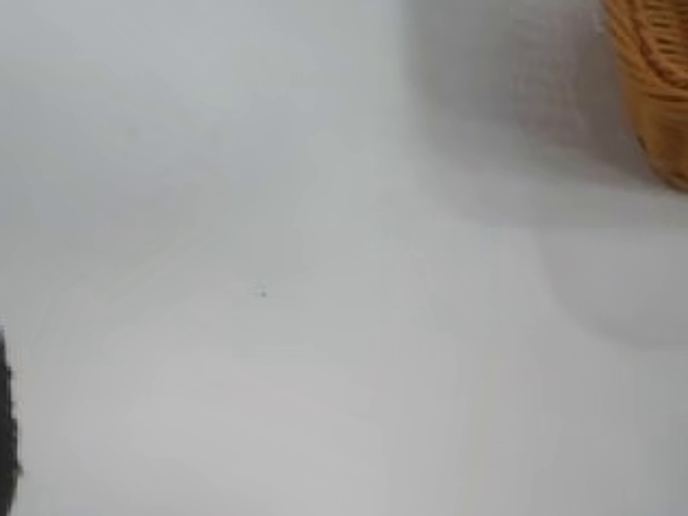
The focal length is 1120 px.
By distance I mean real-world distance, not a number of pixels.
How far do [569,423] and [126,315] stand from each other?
167mm

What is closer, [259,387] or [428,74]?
[259,387]

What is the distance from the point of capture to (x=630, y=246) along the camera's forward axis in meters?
0.444

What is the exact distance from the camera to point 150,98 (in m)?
0.485

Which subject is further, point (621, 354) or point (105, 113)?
point (105, 113)

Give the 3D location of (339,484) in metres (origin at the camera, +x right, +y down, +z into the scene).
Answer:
(-0.001, 0.076, 0.388)

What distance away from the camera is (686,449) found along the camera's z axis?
1.302ft

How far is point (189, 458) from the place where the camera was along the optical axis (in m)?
0.393

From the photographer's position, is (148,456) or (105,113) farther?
(105,113)

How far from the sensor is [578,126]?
0.478 metres

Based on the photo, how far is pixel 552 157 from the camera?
18.46 inches

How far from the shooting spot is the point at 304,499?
38.5 cm

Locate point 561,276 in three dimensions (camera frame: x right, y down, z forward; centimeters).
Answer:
(8.5, 0.7, 43.6)

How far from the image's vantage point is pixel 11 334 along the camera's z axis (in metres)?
0.419

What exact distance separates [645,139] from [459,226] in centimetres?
8.1

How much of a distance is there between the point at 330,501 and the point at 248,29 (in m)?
0.228

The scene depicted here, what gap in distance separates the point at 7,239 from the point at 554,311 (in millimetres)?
213

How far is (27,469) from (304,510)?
9.5cm

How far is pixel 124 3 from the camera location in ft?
1.700

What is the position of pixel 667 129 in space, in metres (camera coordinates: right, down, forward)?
(0.116, -0.046, 0.395)

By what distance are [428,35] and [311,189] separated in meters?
0.104
